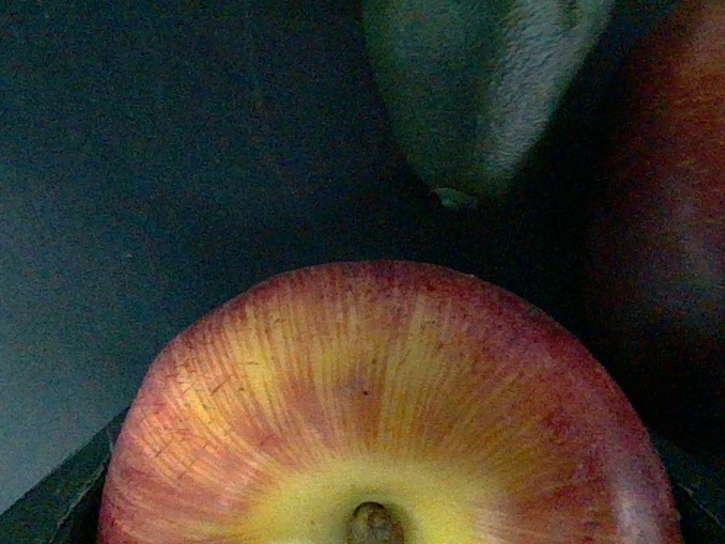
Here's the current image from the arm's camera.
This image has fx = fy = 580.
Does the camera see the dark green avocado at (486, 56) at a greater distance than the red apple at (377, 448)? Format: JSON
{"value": true}
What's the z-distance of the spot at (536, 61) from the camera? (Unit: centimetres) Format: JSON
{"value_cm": 10.2}
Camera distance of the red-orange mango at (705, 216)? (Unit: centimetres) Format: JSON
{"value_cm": 9.7}
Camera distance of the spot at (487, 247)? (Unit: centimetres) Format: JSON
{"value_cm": 13.4}
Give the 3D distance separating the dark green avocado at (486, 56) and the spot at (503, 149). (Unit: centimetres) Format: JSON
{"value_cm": 1.6}
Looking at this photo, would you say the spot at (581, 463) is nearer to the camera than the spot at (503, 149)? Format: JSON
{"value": true}
